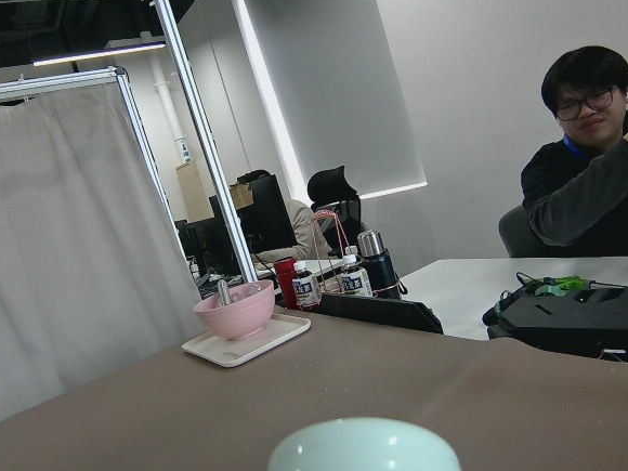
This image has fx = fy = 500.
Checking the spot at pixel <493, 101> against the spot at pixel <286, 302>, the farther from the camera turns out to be the spot at pixel <493, 101>.
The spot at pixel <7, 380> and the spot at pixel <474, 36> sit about 2.74 metres from each other.
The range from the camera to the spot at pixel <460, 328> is 1.12 metres.
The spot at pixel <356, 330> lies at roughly 0.99 metres from the camera.
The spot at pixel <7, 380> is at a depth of 1.60 metres.
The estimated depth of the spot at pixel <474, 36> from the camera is 2.80 metres.
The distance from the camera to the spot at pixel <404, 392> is 0.68 metres.
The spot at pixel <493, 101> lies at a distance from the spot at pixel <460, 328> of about 2.10 metres.
